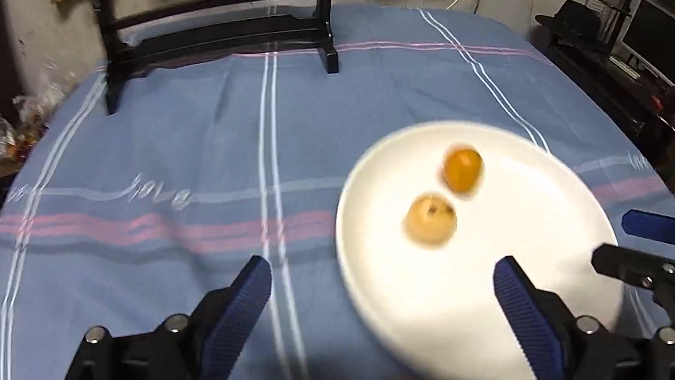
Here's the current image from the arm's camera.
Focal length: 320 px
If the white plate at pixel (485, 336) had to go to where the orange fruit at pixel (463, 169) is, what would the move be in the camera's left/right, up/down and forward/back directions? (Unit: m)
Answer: left: 0.003, up: 0.120, forward: 0.074
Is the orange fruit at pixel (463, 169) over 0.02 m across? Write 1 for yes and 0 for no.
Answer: 1
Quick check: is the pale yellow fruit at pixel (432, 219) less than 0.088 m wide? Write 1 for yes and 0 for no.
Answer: 1
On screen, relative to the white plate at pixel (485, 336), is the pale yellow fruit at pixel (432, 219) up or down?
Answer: up
